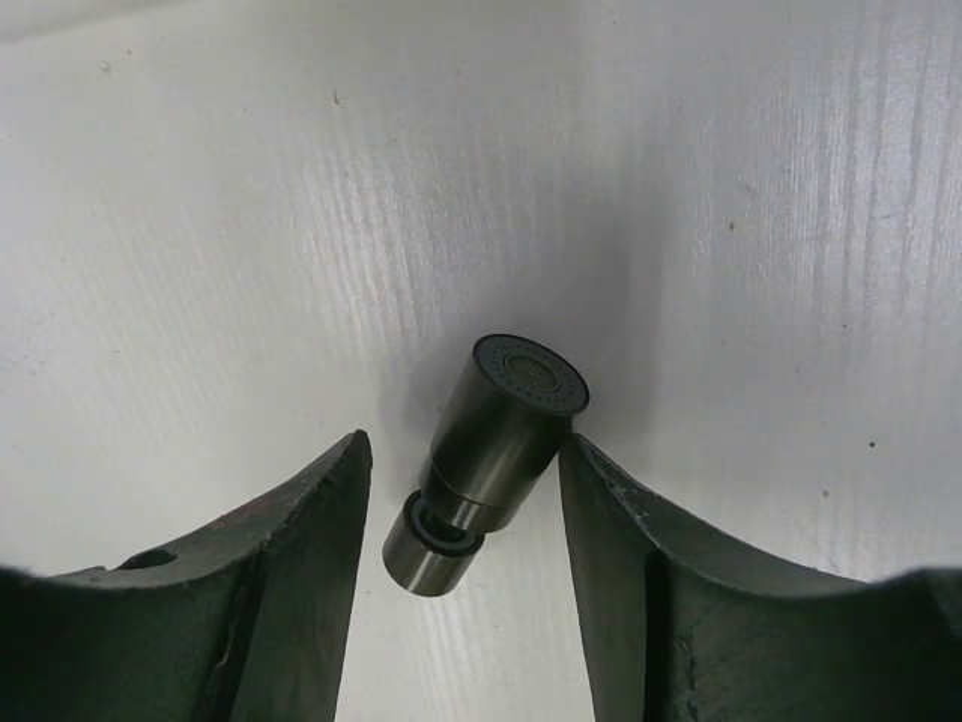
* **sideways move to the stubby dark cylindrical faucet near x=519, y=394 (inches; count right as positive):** 0.5
